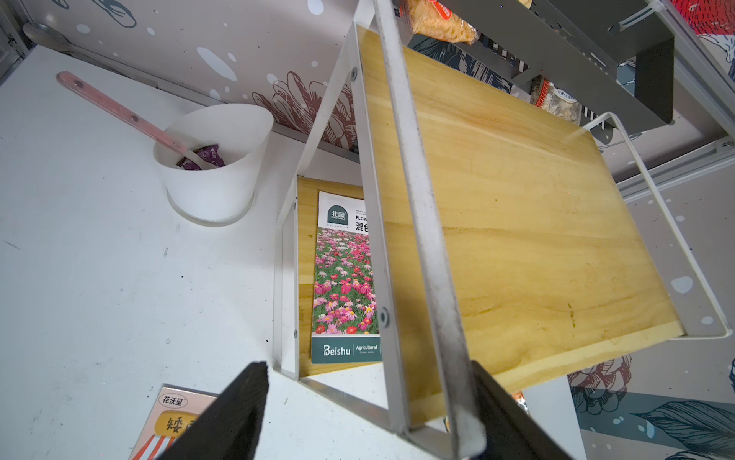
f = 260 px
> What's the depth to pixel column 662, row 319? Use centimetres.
21.1 cm.
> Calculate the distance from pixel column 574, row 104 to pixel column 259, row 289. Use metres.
0.466 m.
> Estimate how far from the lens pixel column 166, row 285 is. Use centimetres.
34.5 cm.
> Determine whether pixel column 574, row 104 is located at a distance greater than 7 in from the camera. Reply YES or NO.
YES.
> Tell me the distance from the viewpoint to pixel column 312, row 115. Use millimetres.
529 mm.
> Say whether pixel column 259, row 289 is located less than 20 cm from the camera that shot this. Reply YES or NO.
NO.
